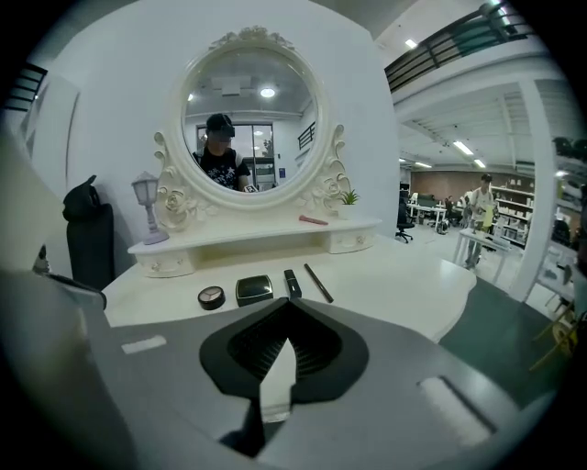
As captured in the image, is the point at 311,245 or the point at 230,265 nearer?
the point at 230,265

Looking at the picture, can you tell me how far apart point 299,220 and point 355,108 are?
49.0 centimetres

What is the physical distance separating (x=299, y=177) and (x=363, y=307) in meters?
0.371

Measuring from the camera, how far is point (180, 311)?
0.189m

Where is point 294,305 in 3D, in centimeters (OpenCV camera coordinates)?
(0.3, 5.5, 9.5)

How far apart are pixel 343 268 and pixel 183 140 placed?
0.572 m

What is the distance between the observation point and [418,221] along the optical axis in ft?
11.501

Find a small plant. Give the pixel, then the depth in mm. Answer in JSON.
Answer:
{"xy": [348, 196], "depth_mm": 400}

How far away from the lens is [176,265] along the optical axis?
28.3cm

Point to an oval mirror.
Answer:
(250, 130)

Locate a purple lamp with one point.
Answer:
(147, 191)

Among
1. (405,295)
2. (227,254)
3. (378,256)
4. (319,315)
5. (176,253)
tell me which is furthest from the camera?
(227,254)

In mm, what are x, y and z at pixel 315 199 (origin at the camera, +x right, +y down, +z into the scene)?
(79, -105, 452)

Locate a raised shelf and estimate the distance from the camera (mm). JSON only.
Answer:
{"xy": [258, 235], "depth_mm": 322}

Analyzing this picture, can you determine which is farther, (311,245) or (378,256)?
(311,245)

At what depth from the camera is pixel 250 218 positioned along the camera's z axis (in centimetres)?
41.9

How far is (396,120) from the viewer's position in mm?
477

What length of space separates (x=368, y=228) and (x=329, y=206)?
5.84 inches

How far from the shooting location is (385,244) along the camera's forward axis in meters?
0.424

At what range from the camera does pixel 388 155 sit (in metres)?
0.498

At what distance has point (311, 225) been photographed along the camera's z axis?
0.366 m
